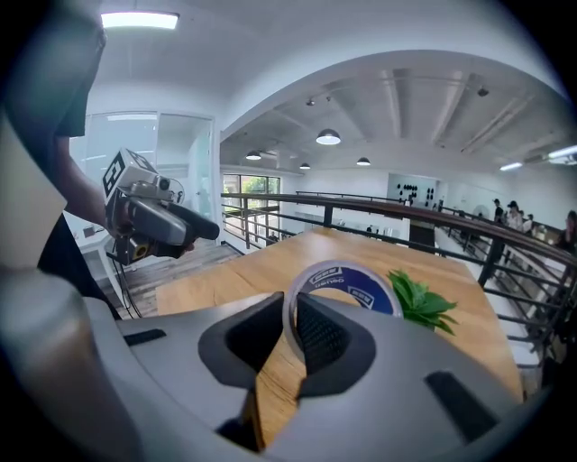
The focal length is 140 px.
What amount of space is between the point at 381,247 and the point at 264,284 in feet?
2.14

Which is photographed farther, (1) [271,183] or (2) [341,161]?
(1) [271,183]

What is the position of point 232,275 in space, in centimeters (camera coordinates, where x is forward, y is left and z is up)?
(43.7, 20.1, -16.0)

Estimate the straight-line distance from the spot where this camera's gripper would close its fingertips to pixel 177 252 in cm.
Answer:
19.6

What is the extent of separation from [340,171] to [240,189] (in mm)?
4413

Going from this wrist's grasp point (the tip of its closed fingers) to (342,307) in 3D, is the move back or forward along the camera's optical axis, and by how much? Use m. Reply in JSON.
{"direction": "back", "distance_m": 0.027}

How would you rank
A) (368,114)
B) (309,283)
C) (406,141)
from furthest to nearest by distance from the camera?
(406,141)
(368,114)
(309,283)

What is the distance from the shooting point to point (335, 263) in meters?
0.12

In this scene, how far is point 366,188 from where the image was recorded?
5103mm

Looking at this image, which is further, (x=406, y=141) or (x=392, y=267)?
(x=406, y=141)

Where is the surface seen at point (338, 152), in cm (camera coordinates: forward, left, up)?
(523.4, -204.8, 325.9)

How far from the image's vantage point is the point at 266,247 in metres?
0.66

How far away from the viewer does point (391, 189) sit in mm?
4794

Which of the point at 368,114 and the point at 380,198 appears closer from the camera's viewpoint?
the point at 368,114

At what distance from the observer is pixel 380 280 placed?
111 mm

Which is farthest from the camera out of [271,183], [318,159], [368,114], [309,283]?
[271,183]

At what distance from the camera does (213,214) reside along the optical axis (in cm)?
235.1

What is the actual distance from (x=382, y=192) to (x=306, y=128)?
12.348 ft

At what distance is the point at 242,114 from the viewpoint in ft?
5.13

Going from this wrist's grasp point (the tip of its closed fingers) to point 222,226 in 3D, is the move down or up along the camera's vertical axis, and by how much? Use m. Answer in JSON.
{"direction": "up", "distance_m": 0.098}

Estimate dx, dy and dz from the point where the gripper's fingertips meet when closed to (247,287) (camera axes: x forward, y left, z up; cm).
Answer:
(28.0, 12.3, -12.3)

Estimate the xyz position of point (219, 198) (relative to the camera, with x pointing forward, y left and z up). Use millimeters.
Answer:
(2335, 1313, 577)

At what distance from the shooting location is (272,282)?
0.41 m

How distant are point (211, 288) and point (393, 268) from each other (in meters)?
0.68

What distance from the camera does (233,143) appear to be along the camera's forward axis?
4364 millimetres

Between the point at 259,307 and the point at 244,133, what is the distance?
18.655 feet

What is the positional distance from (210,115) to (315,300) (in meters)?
3.00
